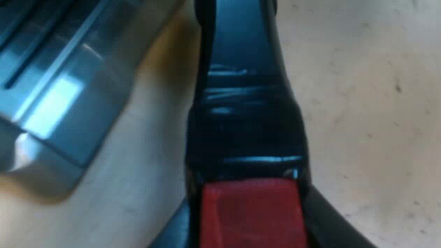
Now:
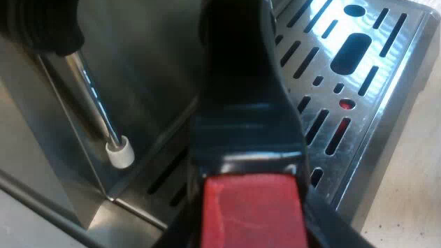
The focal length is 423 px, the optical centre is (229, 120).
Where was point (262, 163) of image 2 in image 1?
moved
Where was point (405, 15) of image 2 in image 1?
out of view
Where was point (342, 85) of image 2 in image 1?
out of view
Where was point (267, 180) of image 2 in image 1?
moved
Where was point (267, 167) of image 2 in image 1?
moved
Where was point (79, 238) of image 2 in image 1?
out of view
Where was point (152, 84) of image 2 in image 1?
out of view
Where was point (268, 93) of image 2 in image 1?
moved
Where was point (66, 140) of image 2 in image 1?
out of view
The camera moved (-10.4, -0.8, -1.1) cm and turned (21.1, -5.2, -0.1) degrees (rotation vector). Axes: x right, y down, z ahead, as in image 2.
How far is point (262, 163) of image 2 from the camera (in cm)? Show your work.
Same point in image 1: it moved, so can't triangulate
Depth ≈ 9.1 cm
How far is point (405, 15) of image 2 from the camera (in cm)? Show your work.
Same point in image 1: out of view, so can't triangulate
Depth ≈ 36.9 cm
